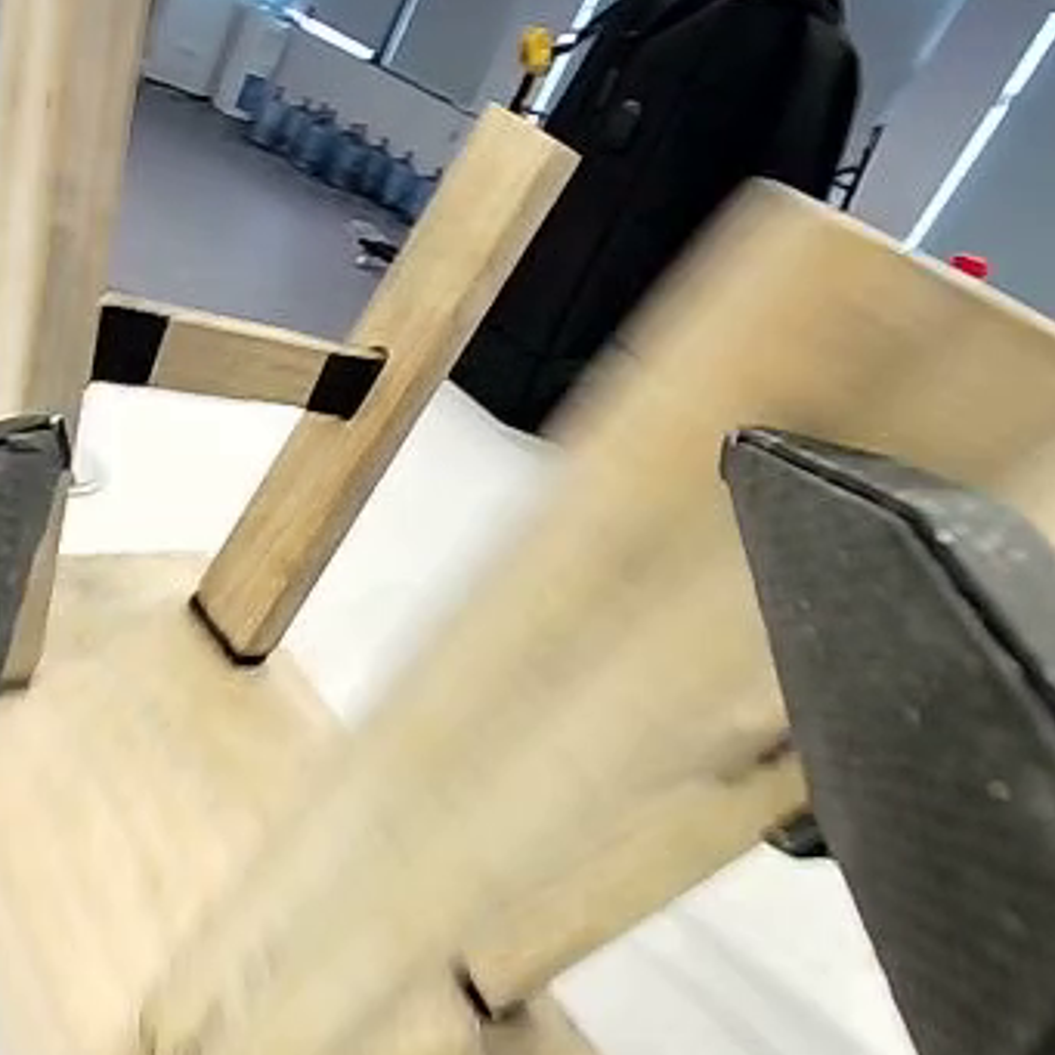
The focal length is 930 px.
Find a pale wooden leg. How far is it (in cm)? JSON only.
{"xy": [502, 184], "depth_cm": 30.6}
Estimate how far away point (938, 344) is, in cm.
9.6
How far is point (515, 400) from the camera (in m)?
0.857
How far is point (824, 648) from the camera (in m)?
0.077
